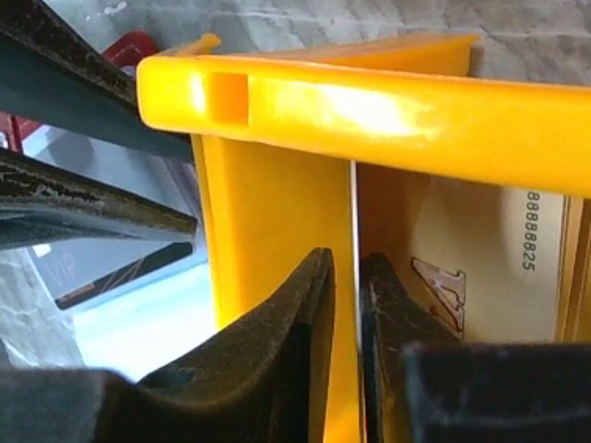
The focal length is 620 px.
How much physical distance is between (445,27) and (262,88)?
0.078 metres

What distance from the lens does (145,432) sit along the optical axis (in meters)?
0.038

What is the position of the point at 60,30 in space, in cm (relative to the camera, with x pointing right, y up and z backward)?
(-4.9, 4.1, -13.5)

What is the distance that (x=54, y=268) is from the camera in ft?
0.798

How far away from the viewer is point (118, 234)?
0.163 meters

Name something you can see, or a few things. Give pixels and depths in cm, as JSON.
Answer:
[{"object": "credit card", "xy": [356, 215], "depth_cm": 15.3}, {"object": "yellow bin", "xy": [485, 113], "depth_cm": 5.9}]

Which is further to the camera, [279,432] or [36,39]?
[36,39]

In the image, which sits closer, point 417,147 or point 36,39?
point 417,147

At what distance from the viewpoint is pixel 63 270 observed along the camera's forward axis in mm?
239

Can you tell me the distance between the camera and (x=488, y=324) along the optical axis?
0.471 feet

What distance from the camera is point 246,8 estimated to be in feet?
0.553

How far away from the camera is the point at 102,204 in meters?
0.141

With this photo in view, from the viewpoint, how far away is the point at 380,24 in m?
0.147

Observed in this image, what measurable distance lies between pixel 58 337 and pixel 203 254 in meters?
0.119

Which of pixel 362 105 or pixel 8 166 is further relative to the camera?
pixel 8 166

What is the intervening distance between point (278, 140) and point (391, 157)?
0.052 feet

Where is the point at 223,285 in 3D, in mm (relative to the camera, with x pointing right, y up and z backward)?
(-16, -14, -143)

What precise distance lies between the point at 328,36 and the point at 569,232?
3.04 inches
